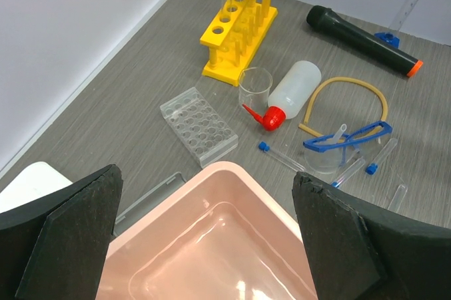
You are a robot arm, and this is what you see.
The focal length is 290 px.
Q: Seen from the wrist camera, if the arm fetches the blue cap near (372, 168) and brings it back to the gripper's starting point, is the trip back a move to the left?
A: Yes.
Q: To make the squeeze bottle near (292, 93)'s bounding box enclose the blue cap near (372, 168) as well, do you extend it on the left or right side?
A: Right.
